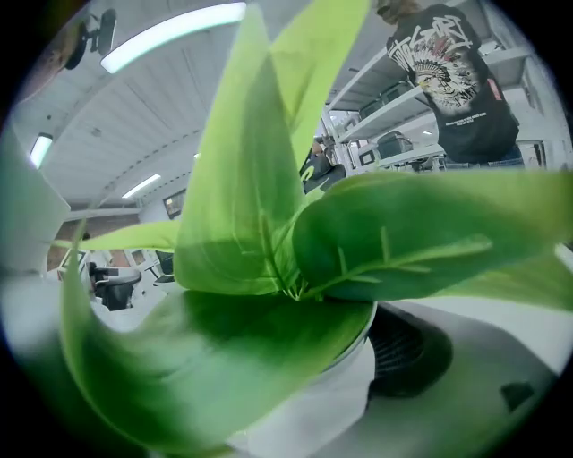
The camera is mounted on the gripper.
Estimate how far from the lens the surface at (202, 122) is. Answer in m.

2.029 m.

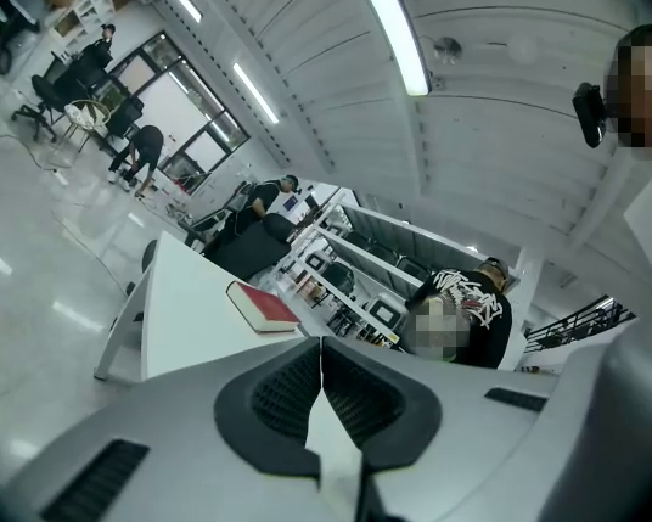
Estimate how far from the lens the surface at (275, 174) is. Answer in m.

5.141 m.

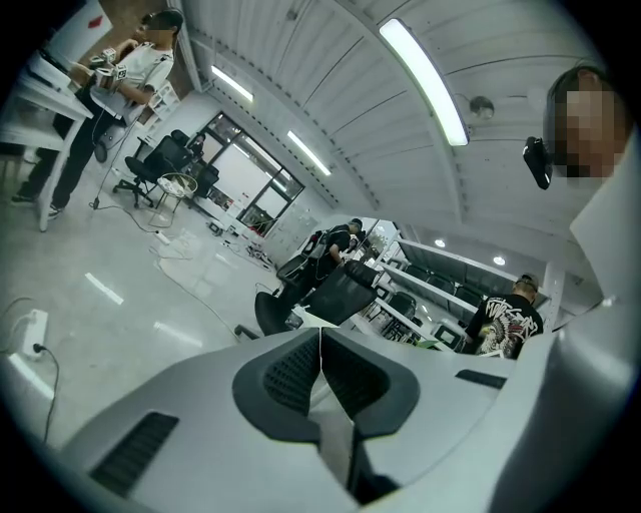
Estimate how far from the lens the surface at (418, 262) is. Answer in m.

2.211 m.

